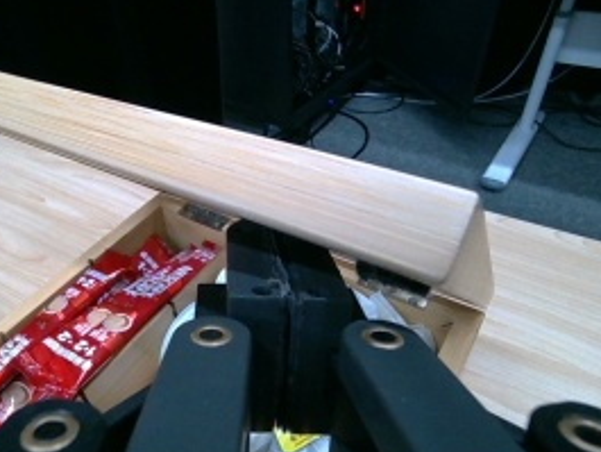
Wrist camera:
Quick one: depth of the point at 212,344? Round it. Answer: From where the picture was taken, the point at 212,344 is about 7 cm away.
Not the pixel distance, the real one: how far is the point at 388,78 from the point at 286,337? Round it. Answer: In the real scene, the point at 388,78 and the point at 286,337 are separated by 221 cm, point to point.
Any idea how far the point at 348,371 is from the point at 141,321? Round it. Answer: The real-world distance between the point at 348,371 and the point at 141,321 is approximately 21 cm.
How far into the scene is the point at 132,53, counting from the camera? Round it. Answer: Along the camera's viewing axis, the point at 132,53 is 147 cm out.
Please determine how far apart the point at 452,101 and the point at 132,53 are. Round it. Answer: The vector from the point at 452,101 to the point at 132,53 has a length of 105 cm.
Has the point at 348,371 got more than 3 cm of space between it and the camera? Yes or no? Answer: yes
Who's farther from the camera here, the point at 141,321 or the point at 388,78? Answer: Between the point at 141,321 and the point at 388,78, the one lying at greater depth is the point at 388,78.
